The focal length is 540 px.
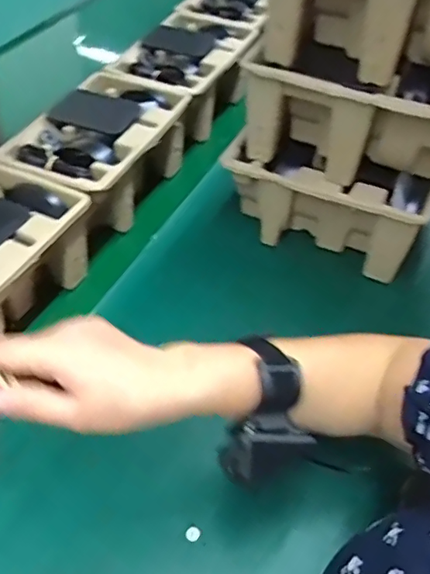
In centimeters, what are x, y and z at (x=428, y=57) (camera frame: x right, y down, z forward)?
(19.5, -21.0, 50.6)

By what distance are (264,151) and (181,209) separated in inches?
5.94

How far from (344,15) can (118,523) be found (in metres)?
0.486

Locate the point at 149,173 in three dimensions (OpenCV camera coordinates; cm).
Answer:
(-9.1, -15.6, 74.9)

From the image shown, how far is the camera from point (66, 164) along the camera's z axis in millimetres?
599

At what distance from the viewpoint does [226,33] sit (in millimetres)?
850

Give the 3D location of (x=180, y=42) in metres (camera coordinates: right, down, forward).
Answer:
(-0.056, -0.388, 0.867)

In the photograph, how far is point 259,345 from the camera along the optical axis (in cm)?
38.2

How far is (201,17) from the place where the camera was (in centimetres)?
88.4

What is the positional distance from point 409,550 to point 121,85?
0.638 meters

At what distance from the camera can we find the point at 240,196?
677mm

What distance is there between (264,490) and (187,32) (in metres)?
0.711

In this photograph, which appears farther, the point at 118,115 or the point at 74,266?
the point at 118,115

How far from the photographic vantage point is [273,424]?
38.1cm

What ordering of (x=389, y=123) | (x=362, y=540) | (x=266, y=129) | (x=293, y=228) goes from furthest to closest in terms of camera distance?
(x=293, y=228), (x=266, y=129), (x=389, y=123), (x=362, y=540)

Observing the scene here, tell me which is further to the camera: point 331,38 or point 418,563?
point 331,38

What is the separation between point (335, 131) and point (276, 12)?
0.122 meters

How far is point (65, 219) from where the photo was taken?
0.545m

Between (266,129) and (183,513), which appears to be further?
(266,129)

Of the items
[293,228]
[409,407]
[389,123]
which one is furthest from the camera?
[293,228]

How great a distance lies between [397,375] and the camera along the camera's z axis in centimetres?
39.8

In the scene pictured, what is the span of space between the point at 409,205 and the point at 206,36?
0.452m

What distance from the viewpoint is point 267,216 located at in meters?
0.640
